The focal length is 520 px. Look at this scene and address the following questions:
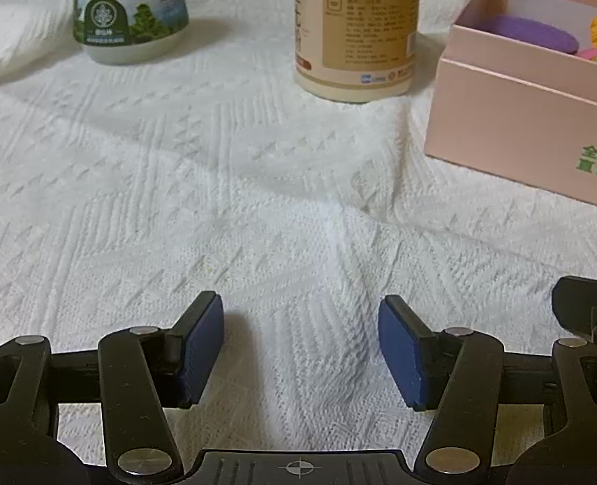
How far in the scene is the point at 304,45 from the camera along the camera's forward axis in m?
0.286

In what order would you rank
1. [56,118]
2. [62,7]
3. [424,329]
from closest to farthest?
[424,329]
[56,118]
[62,7]

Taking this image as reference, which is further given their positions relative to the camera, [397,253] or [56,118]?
[56,118]

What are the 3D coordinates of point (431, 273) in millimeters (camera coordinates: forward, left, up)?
(187, -48, -12)

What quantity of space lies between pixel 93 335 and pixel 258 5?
0.333 meters

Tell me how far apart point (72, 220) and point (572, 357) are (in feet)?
0.619

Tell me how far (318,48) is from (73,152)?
0.145 m

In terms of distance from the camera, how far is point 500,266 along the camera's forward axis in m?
0.189

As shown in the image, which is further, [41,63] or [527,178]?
[41,63]

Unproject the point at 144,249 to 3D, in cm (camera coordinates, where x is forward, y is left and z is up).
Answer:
(19.4, 5.8, -0.3)

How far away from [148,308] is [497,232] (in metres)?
0.139

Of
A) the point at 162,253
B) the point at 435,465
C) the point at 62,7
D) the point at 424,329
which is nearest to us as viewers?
the point at 435,465

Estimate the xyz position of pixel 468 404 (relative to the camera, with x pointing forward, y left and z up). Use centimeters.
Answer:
(7.9, -2.7, -2.7)

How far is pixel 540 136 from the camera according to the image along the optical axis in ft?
0.706

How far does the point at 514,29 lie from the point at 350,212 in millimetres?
218

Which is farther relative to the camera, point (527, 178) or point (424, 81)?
point (424, 81)

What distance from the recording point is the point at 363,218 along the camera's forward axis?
20.4 cm

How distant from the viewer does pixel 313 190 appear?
0.222 m

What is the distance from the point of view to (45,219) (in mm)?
204

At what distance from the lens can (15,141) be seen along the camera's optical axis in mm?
250

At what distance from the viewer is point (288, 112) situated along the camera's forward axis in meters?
0.279

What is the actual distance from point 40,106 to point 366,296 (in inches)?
8.96

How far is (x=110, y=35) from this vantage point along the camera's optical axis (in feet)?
1.021
